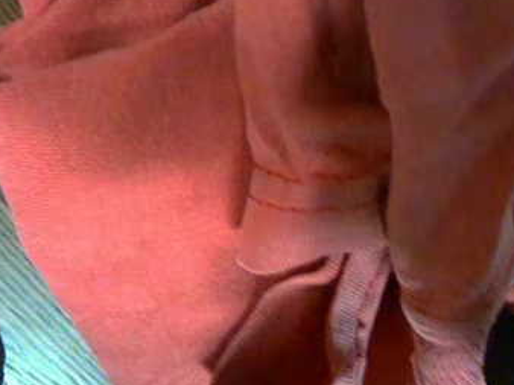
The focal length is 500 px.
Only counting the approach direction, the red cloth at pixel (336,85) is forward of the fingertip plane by 0.2 in.
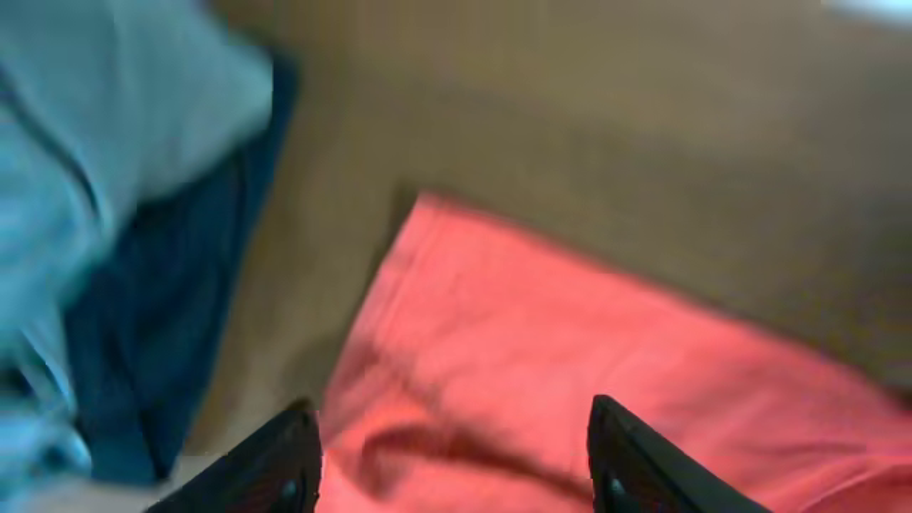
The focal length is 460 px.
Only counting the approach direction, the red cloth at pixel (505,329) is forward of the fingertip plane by 6.1 in.
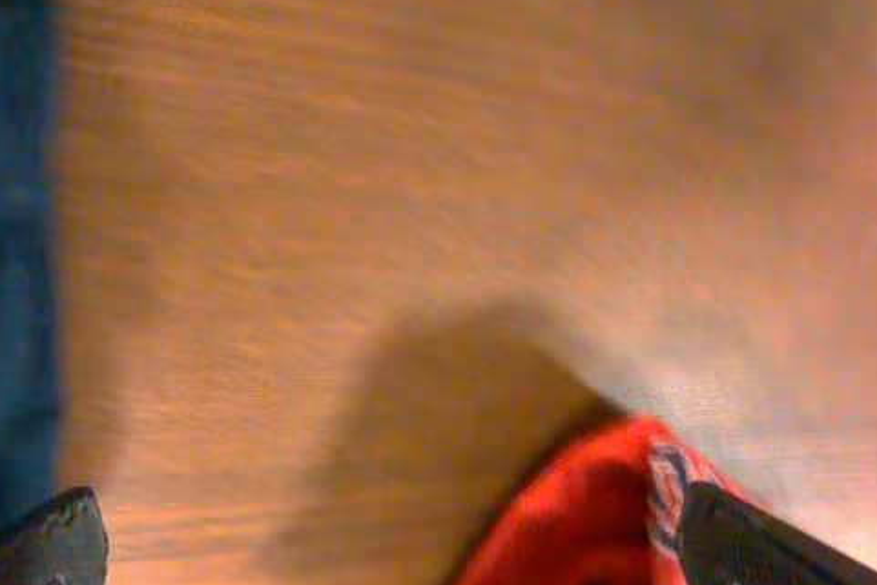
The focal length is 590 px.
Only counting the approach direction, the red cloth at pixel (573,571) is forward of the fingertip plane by 4.2 in.
